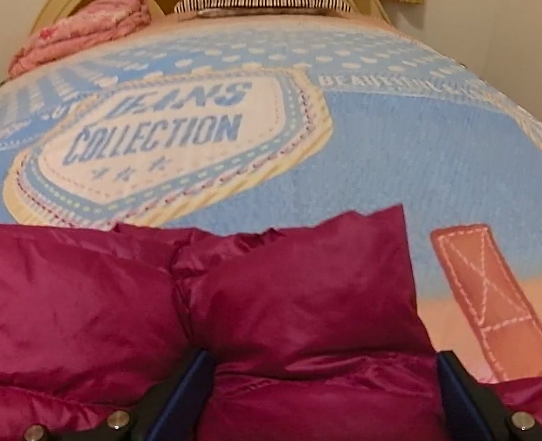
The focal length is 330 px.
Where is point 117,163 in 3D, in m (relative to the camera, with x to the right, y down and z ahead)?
(-0.128, -0.050, 0.248)

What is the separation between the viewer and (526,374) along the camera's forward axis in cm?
10.2

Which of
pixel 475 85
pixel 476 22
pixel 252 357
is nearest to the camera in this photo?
pixel 252 357

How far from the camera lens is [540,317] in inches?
4.85

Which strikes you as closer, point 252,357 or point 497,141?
point 252,357

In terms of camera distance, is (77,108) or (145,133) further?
(77,108)

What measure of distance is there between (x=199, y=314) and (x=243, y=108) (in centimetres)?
24.3

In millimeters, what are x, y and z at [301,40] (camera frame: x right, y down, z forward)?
(49, -376, 604)

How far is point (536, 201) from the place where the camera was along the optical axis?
20.3 cm

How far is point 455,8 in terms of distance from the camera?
124.8 centimetres

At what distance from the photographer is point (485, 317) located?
0.13m

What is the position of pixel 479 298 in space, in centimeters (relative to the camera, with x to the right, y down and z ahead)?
(10.5, 3.7, 13.8)

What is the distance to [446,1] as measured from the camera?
123.2 centimetres

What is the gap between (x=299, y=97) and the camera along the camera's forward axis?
0.33 meters

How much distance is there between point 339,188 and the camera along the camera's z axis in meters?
0.21

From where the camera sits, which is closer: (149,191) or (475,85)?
(149,191)

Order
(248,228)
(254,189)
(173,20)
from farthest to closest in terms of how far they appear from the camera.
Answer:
1. (173,20)
2. (254,189)
3. (248,228)

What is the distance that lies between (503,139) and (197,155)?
1.030ft

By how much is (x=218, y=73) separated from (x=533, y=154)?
1.323 feet

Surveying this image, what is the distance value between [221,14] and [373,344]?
4.142ft

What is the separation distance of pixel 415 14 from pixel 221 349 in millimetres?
1800

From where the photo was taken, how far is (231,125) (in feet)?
0.93

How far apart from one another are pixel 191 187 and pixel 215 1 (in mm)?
1155
